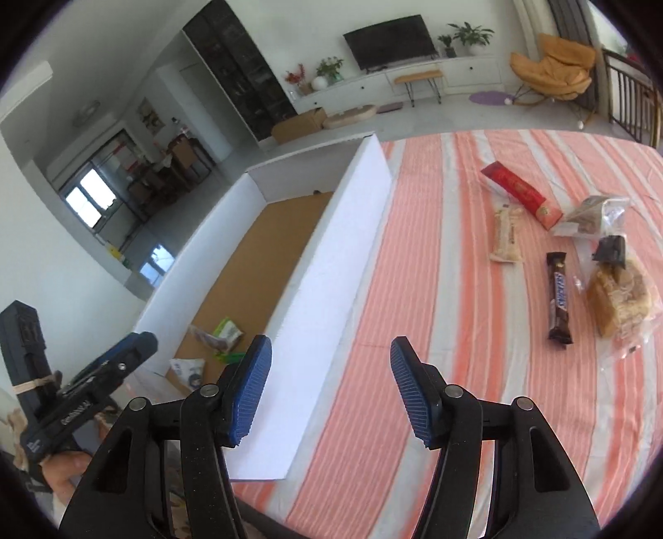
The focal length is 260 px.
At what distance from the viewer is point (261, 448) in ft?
0.540

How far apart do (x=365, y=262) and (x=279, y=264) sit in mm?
146

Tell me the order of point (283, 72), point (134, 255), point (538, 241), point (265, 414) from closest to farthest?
point (265, 414) < point (538, 241) < point (283, 72) < point (134, 255)

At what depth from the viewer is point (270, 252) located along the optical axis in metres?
0.426

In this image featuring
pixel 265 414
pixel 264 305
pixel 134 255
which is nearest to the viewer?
pixel 265 414

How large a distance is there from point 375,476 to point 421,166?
0.454 metres

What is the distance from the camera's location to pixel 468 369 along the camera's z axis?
0.190m

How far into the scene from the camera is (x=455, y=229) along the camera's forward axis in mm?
291

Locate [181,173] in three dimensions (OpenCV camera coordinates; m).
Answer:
(-2.401, -1.659, 3.474)

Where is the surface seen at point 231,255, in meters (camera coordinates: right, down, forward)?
(-0.192, -0.038, 0.483)

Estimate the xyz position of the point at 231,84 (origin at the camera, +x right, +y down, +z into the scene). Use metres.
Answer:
(-1.296, -2.545, 2.558)

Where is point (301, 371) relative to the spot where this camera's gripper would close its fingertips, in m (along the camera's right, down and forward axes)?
(-0.024, 0.048, 0.082)

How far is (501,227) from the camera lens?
0.843 ft

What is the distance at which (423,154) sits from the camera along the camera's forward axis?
1.415ft

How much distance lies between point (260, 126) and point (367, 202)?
3.464 metres

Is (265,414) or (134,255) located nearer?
(265,414)

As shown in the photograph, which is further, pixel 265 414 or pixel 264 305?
pixel 264 305

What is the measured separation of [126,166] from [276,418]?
5.372 meters

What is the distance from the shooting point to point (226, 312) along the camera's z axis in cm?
37.7

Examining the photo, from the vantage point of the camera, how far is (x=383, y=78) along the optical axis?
200.9 centimetres

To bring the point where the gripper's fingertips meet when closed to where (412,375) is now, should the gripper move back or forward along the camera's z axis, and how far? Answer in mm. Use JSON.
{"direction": "back", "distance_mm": 46}

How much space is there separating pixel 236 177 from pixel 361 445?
125.79 inches

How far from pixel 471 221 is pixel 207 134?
4.628m

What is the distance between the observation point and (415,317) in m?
0.246

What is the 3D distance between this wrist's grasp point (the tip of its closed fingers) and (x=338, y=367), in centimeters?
13.3

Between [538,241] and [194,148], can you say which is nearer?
[538,241]

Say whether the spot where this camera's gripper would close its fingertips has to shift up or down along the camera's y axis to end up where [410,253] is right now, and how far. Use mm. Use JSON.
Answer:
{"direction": "up", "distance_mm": 62}
